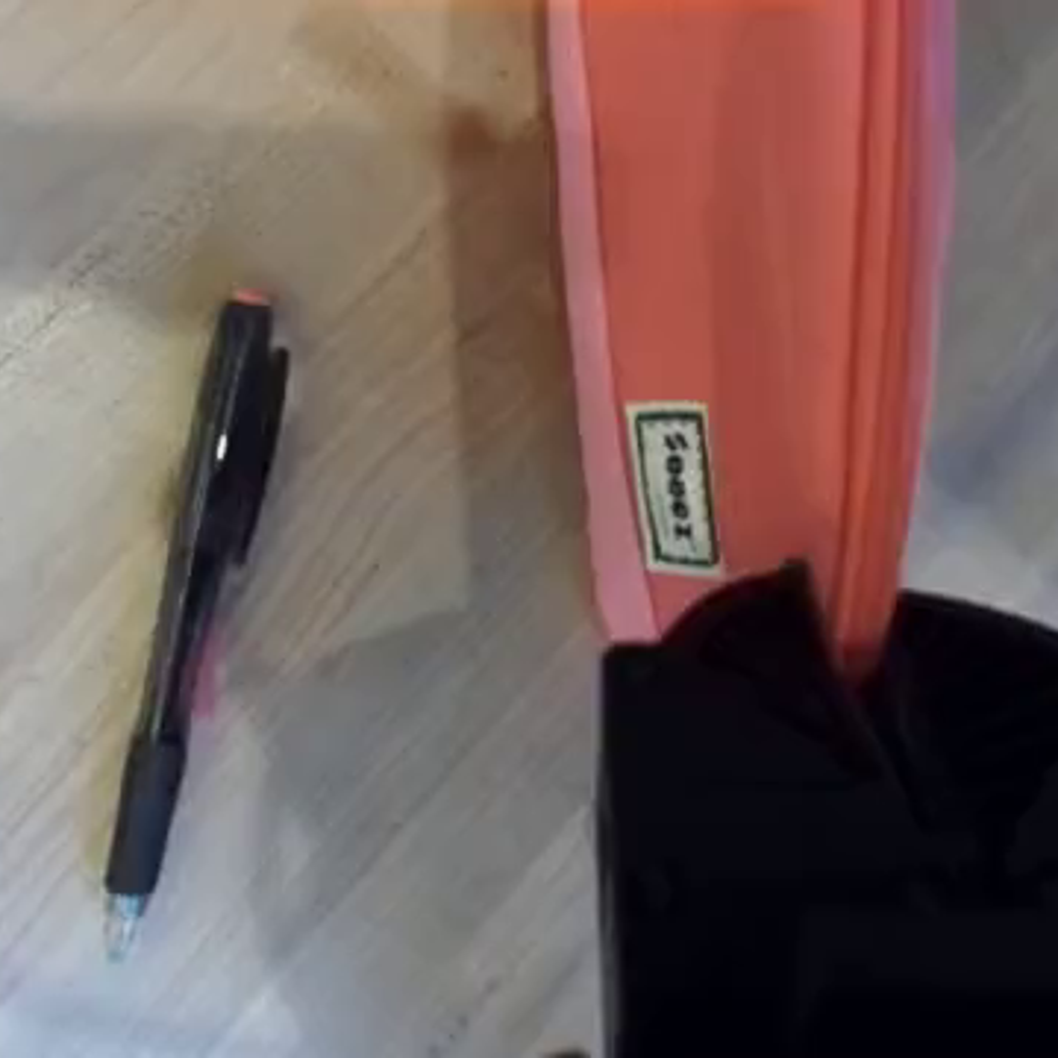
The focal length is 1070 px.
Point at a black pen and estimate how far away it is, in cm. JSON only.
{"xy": [195, 615], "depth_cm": 22.5}
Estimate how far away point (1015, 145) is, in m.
0.29
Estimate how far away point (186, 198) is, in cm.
22.2
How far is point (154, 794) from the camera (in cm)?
22.6
